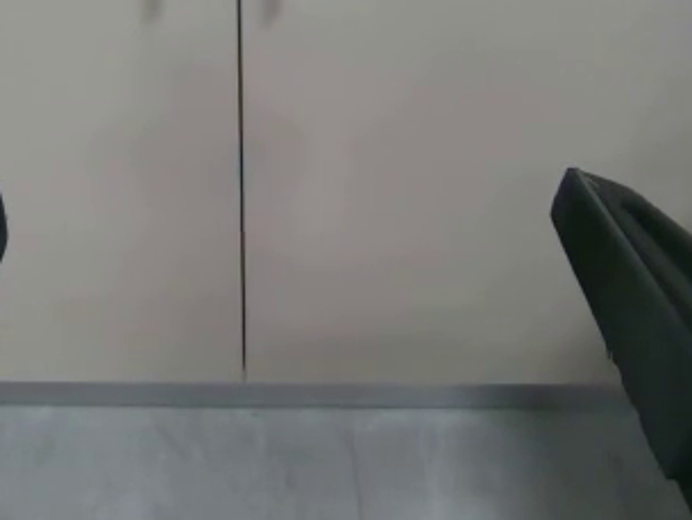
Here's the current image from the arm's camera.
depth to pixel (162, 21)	500 millimeters
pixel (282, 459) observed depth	832 millimeters
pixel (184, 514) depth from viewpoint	771 millimeters
